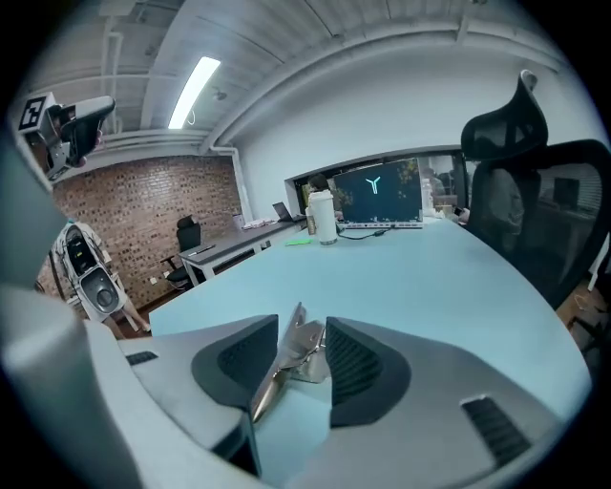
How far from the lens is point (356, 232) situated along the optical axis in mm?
561

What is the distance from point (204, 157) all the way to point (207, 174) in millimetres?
386

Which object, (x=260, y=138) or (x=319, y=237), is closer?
(x=319, y=237)

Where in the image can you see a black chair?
[535,181]

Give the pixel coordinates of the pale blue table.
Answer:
(449, 286)

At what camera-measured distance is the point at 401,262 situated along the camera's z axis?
282 millimetres

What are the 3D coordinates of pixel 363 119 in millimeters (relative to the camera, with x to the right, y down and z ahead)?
(729, -1561, 1423)

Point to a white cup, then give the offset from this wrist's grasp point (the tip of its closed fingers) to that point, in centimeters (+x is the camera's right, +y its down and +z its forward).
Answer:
[325, 217], offset (7.2, -13.8, 37.2)

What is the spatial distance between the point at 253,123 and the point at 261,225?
2.110 m

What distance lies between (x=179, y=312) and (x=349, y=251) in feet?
1.587

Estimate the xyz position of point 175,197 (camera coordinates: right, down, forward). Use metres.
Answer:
(-2.228, -0.770, 1.879)

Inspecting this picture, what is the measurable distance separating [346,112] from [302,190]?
4.699 ft

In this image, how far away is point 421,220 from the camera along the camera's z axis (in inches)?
16.14

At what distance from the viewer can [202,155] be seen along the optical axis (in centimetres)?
218.8

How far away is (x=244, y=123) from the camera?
178.3 centimetres

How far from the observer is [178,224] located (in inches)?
67.03

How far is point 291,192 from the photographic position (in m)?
2.417

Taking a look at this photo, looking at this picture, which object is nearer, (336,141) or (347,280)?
(347,280)

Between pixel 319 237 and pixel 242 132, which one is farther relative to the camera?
pixel 242 132

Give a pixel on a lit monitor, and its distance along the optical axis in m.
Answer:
[375,196], 0.490 m

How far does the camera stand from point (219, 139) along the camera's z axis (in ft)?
6.852
